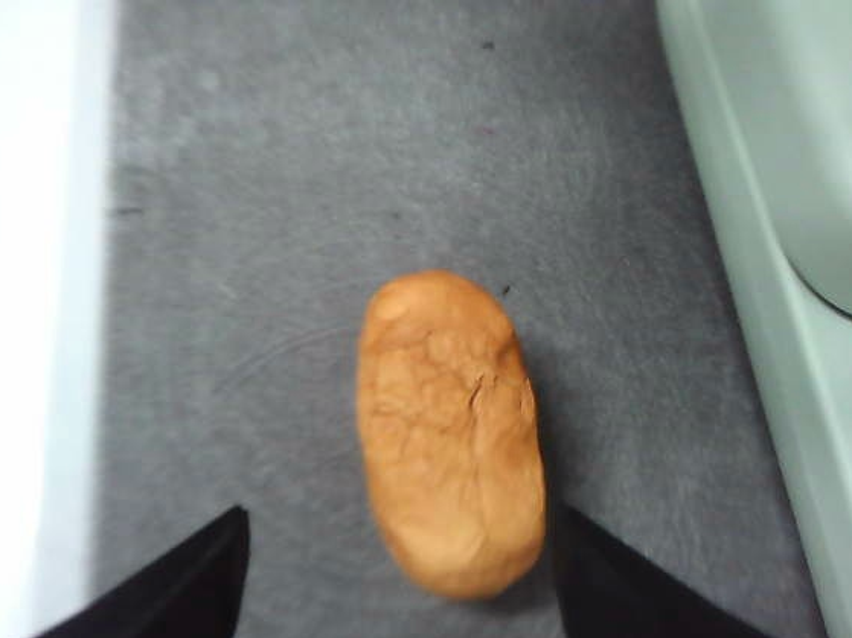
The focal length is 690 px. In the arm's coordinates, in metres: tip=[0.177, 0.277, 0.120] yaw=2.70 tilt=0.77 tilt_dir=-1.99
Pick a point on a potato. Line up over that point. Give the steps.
Potato: at (445, 428)
Spot straight below the gripper: (404, 567)
Offset right in the picture ≈ 0.011 m
Offset up in the picture ≈ 0.034 m
Picture right, in the arm's axes = (cos(yaw), sin(yaw)) = (cos(2.70), sin(2.70)) = (-0.904, 0.427)
Picture up, in the arm's axes = (-sin(yaw), cos(yaw)) = (-0.427, -0.904)
Move = offset right × picture right + offset up × picture up = 0.011 × (-0.904, 0.427) + 0.034 × (-0.427, -0.904) = (-0.024, -0.026) m
New position = tip + move = (0.177, 0.277) + (-0.024, -0.026) = (0.153, 0.251) m
Length of the move = √((-0.024)² + (-0.026)²) = 0.035 m
Lined up to begin with (within 0.02 m)? 0.035 ≥ 0.02, so no
